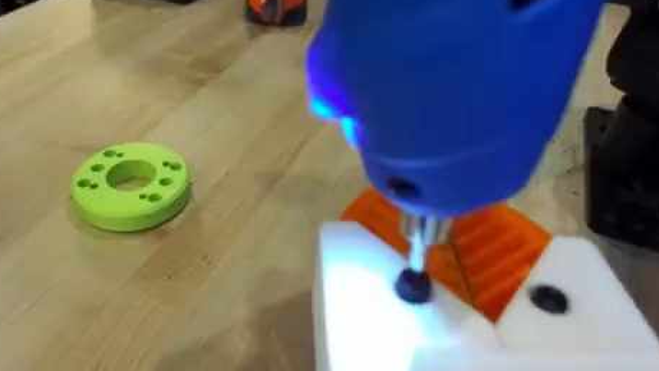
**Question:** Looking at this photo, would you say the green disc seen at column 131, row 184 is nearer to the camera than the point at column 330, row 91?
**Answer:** No.

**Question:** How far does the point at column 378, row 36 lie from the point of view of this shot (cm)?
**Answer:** 9.4

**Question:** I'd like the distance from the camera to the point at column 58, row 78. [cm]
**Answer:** 53.2

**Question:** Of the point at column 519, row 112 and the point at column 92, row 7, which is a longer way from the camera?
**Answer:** point at column 92, row 7

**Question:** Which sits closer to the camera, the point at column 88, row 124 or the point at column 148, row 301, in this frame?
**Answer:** point at column 148, row 301

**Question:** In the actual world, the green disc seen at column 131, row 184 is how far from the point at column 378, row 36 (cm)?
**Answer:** 36.2

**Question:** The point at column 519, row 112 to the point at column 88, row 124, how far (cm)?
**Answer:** 45.7

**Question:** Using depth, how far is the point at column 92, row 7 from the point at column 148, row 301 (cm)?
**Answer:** 50.3

